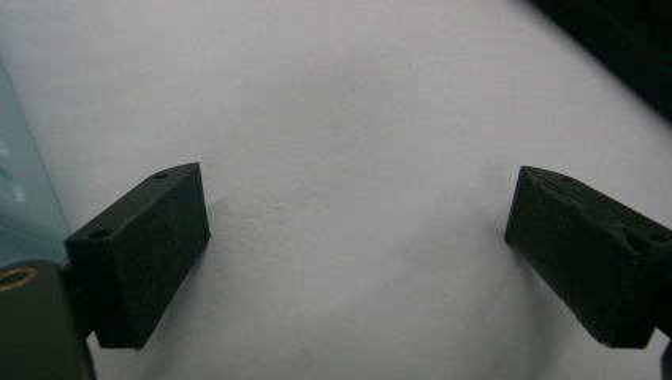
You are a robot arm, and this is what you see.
Need the farther of the surface at [463, 227] and the surface at [162, 43] from the camera. Tell me briefly.
Answer:
The surface at [162, 43] is deeper.
The surface at [496, 282] closer than the surface at [482, 108]? Write 1 for yes and 0 for no.
Answer:
1
From this vantage point, how far off is the surface at [140, 26]? Tell me briefly.
Answer:
That's 132 millimetres.
How much is the distance from the surface at [617, 152] to the surface at [162, 43]? Tell me briefly.
Answer:
Estimated: 167 millimetres.
Is the surface at [292, 136] less than 200 millimetres from the camera? Write 1 for yes and 0 for no.
Answer:
1
